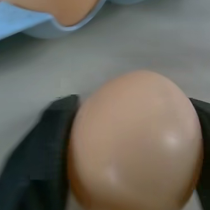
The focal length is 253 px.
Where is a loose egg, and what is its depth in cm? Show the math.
Pixel: (133, 148)
Edge pixels: (68, 151), (202, 151)
Apparent span = 202 - 68 = 134 px
Real span ≈ 3.8 cm
Distance from the camera = focal length × real span / apparent span = 253 × 3.8 / 134 = 7.2 cm
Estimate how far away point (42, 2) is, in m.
0.082
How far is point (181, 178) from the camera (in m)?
0.068
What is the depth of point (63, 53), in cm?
11.2
